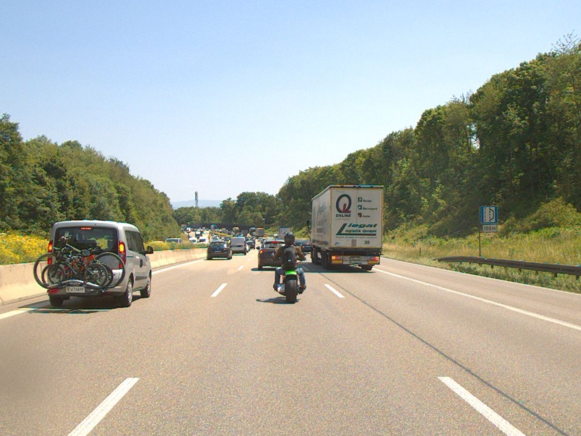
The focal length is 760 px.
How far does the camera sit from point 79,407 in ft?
22.1

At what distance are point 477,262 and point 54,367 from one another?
32.1 m

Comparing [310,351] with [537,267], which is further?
[537,267]

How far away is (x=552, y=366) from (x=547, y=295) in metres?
12.8

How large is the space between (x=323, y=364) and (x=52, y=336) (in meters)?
4.71

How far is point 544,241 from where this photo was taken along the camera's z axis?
128 feet

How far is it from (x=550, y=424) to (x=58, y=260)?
11.5 metres

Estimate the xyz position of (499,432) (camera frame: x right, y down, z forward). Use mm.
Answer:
(1675, 1634, 6073)

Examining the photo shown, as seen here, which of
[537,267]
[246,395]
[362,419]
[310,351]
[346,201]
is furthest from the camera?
[346,201]

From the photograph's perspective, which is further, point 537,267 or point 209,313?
point 537,267

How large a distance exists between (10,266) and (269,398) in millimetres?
12347

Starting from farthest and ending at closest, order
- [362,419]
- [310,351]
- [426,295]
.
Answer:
[426,295]
[310,351]
[362,419]

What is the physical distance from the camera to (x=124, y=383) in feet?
25.9

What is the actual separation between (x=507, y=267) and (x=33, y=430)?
29196mm

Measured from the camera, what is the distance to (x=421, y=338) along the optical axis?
38.6 ft

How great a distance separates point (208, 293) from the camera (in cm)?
2103

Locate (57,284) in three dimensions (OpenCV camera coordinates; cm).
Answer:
(-456, 124, 1490)

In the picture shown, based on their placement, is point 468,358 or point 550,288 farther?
point 550,288

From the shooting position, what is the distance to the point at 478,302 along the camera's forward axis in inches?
742

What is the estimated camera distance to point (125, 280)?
16.0 m

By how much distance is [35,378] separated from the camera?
8.21 meters

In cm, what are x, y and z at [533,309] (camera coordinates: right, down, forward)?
(546, 195, 1713)

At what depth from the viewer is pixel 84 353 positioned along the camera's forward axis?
32.6 ft
